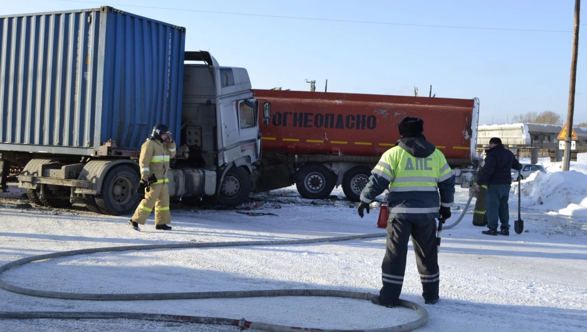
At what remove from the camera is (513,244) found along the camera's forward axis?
910cm

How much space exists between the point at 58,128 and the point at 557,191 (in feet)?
41.4

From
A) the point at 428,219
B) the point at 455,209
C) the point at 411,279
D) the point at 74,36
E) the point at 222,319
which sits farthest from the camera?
the point at 455,209

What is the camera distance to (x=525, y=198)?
1695 cm

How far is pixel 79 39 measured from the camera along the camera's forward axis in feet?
33.4

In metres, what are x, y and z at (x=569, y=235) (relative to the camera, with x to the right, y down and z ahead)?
(5.00, 1.25, 10.41)

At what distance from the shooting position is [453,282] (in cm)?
615

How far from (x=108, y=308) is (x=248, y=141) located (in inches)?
347

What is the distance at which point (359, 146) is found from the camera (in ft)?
51.1

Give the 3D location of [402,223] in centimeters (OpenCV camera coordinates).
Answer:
(95, 50, 505)

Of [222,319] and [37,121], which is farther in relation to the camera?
[37,121]

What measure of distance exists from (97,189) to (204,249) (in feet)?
10.6

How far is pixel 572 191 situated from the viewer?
598 inches

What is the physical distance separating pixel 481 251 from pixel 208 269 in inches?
165

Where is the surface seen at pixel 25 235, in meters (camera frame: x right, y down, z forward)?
(-3.70, 0.97, 7.95)

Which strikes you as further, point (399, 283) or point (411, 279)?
point (411, 279)

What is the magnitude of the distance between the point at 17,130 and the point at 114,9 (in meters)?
2.98

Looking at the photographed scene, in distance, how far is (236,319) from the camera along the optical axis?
427cm

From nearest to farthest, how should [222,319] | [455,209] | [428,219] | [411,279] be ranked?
[222,319], [428,219], [411,279], [455,209]

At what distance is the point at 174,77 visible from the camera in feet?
37.6

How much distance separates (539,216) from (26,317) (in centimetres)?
1185

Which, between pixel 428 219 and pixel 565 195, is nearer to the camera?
pixel 428 219

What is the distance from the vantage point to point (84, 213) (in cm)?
1059
